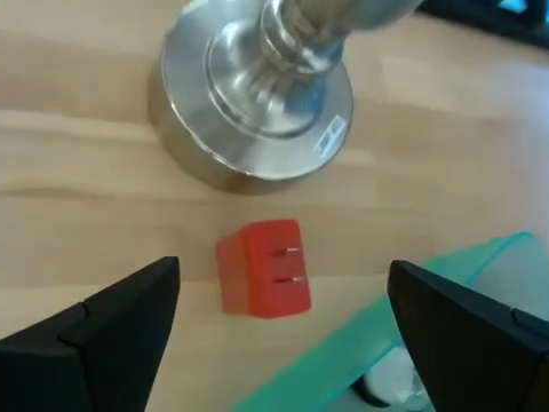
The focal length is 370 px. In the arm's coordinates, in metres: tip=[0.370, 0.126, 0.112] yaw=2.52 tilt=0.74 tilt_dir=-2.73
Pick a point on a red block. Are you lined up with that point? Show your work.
Red block: pixel (261, 262)
Where the gripper would land if lowered straight down: (180, 292)
Offset right in the image ≈ 0.023 m
Offset up in the image ≈ 0.012 m
Image right, in the arm's axes = (cos(yaw), sin(yaw)) = (cos(2.52), sin(2.52)) = (-0.813, 0.582)
Image up, in the arm's axes = (-sin(yaw), cos(yaw)) = (-0.582, -0.813)
Move = offset right · image right + offset up · image up = 0.023 · (-0.813, 0.582) + 0.012 · (-0.582, -0.813) = (-0.026, 0.004) m
Target = tip + move = (0.370, 0.126) + (-0.026, 0.004) = (0.344, 0.130) m
Length of the move = √((-0.026)² + 0.004²) = 0.026 m
Lined up (within 0.02 m)? 0.026 ≥ 0.02, so no
